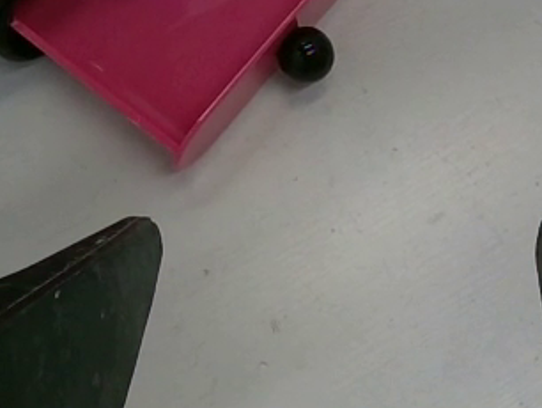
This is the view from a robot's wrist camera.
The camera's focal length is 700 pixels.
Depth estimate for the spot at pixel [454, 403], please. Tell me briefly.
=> Estimated at 352 mm.
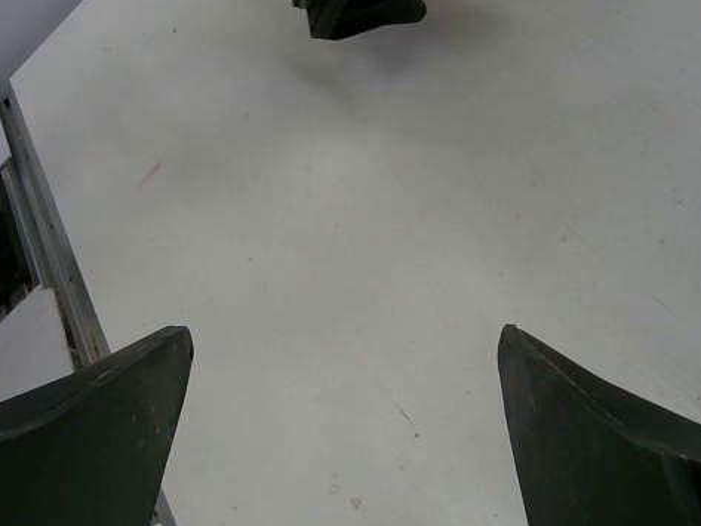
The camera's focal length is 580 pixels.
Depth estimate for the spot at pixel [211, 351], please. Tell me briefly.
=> Estimated at 401 mm.
